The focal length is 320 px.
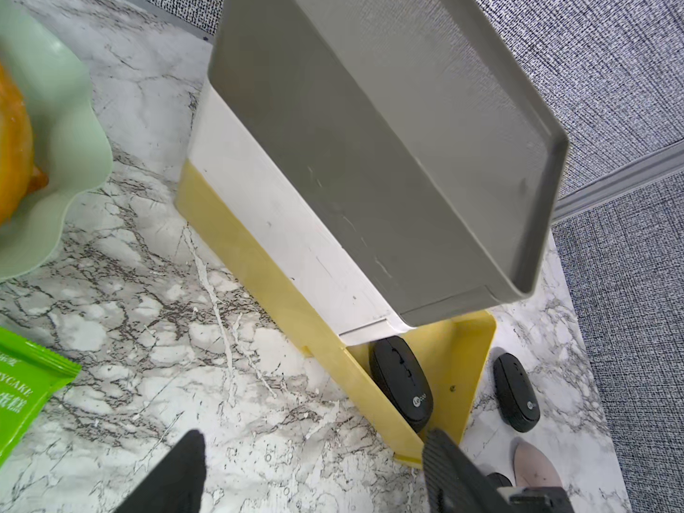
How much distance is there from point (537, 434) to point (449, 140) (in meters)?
0.491

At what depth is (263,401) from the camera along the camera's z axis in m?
0.275

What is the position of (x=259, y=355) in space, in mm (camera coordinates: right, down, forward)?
(-77, 86, 285)

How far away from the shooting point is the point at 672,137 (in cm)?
66.2

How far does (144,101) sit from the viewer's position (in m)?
0.293

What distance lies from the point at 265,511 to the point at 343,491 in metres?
0.079

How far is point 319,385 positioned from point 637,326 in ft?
2.275

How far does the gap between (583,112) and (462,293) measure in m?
0.603

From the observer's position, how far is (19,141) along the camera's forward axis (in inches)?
6.82

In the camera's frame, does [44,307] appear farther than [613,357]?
No

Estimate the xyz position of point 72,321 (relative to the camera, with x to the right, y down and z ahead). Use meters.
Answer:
(-0.197, 0.044, 0.209)

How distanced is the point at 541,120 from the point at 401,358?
0.231m

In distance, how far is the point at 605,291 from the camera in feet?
2.400

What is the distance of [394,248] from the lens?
177 millimetres

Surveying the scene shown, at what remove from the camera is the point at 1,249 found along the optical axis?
0.171 metres

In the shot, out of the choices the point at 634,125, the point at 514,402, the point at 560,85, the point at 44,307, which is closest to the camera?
the point at 44,307

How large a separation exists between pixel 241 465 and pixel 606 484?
2.044 ft

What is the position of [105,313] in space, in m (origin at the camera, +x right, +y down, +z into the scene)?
(-0.182, 0.041, 0.222)

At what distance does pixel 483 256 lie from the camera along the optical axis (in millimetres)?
151

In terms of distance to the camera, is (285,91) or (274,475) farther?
(274,475)

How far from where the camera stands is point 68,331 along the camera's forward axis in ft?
0.674

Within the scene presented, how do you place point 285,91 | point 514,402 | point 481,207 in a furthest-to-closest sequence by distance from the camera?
point 514,402
point 481,207
point 285,91

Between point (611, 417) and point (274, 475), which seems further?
point (611, 417)
